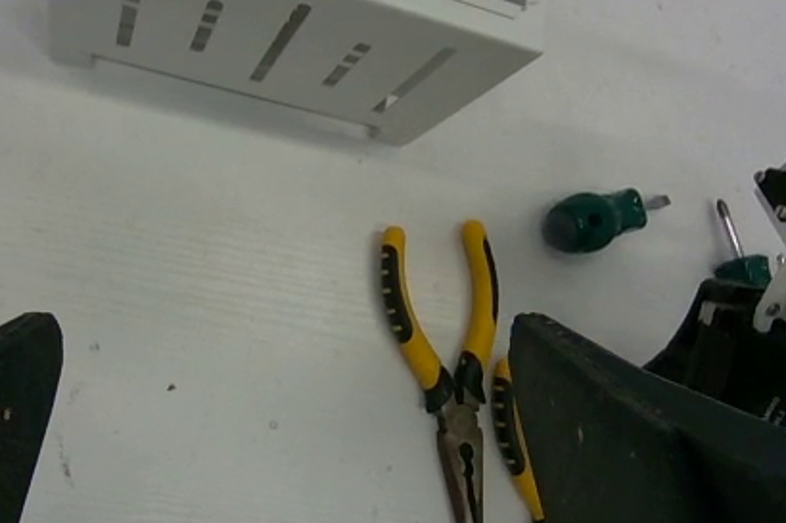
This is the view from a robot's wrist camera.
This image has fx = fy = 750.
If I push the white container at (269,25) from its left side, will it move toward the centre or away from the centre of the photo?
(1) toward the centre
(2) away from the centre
(1)
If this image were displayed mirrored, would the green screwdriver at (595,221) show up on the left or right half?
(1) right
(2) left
(2)
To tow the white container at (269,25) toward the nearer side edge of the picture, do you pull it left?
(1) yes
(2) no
(1)
